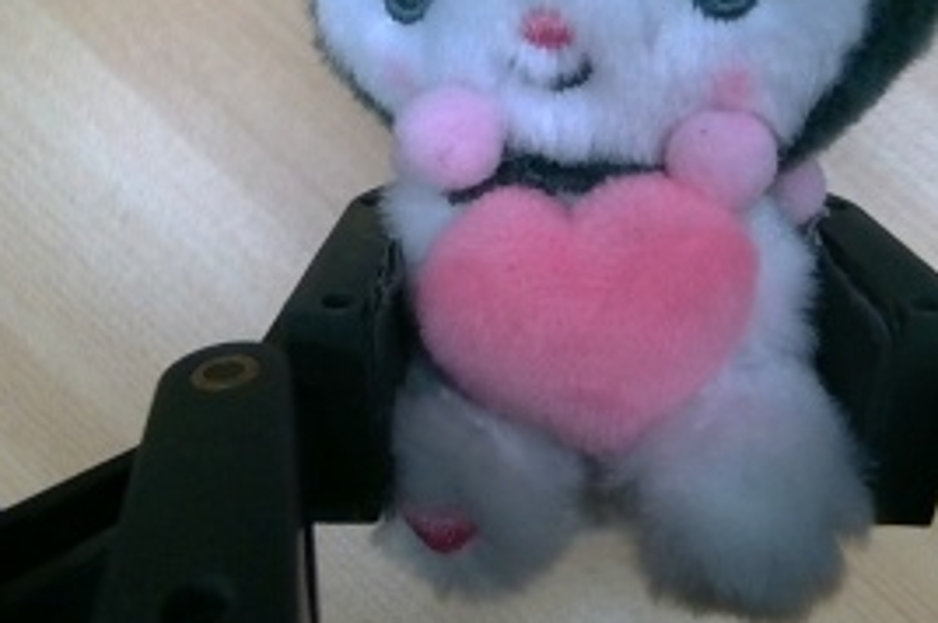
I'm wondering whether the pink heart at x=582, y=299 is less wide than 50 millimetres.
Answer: Yes.
